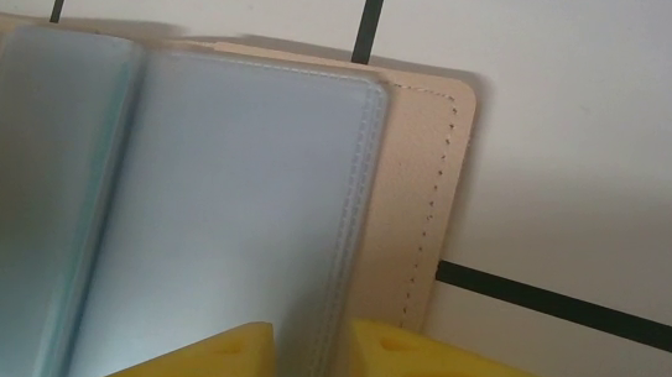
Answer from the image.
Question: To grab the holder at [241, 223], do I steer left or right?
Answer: left

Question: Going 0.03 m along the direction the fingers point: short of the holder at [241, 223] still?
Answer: no

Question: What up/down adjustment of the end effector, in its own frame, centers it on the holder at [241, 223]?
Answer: up: 0.015 m

